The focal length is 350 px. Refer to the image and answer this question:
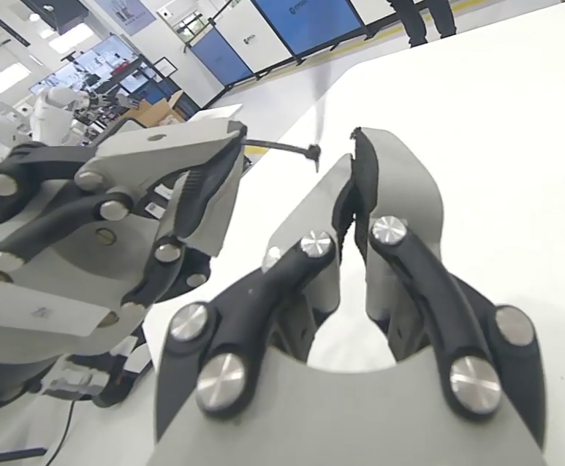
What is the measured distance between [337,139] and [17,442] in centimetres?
265.3

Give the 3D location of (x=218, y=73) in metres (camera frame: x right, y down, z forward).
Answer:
(-0.958, -2.531, 5.058)

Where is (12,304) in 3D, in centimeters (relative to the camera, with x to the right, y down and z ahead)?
(-9.8, 2.3, 16.0)

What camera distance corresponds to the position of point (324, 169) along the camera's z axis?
1.418 ft

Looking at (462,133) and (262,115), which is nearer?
(462,133)

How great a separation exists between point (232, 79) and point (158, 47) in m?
1.05

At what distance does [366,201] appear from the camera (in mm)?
98

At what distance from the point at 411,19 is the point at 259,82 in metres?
3.00

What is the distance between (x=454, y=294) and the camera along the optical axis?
0.226 ft

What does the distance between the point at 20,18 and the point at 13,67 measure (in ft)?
2.10

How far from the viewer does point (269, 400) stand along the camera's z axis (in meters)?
0.07

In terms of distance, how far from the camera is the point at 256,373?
0.07 metres

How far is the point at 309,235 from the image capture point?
0.291ft

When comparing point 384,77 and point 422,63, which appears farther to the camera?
point 384,77

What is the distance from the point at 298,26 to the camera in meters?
3.29

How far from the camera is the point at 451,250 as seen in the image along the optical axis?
0.752ft

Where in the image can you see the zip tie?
(285,147)

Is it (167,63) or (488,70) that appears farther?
(167,63)
